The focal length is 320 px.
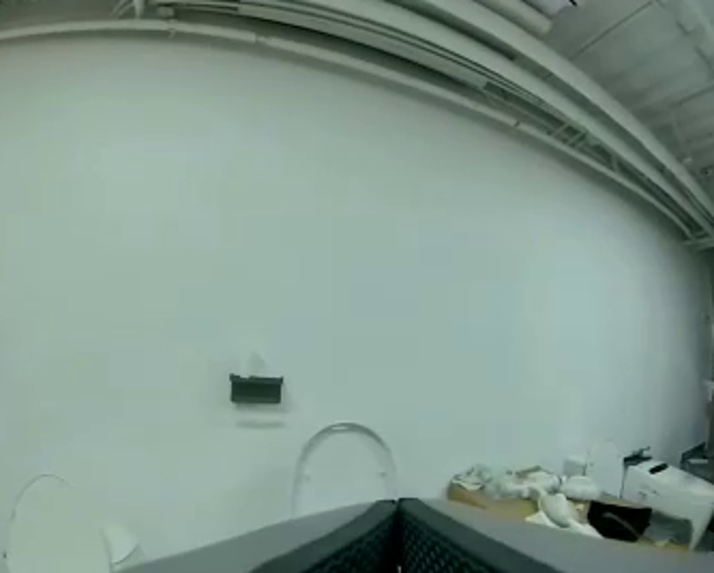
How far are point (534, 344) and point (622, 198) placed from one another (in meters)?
1.626

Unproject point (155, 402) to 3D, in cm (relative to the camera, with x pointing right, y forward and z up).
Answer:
(-66.3, 92.8, -35.1)

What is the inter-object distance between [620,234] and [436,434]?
79.21 inches

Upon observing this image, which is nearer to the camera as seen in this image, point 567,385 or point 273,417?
point 273,417

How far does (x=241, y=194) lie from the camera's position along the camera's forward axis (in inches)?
45.18

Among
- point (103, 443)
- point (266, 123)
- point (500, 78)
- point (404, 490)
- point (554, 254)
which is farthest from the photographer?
point (554, 254)

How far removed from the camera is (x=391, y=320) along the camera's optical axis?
4.046ft

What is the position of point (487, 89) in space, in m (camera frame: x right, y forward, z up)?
(0.665, 1.570, 1.076)

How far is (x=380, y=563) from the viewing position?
0.079m

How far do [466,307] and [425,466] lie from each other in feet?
2.296

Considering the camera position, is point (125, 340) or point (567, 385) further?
point (567, 385)

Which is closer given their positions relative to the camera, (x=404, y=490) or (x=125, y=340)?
(x=125, y=340)

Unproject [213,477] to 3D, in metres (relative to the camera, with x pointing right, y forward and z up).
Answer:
(-0.499, 0.930, -0.621)

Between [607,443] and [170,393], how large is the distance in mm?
1997

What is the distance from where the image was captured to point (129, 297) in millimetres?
968

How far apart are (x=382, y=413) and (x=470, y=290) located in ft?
2.159

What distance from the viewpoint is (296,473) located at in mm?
862

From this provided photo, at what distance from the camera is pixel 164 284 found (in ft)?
3.315

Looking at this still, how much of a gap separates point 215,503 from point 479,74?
2147 mm

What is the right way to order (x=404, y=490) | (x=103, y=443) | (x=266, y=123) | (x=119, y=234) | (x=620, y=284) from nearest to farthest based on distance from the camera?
1. (x=103, y=443)
2. (x=119, y=234)
3. (x=404, y=490)
4. (x=266, y=123)
5. (x=620, y=284)

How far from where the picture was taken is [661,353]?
194.7cm

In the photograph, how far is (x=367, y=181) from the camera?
1.316 metres

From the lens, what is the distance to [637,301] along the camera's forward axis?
1897 mm
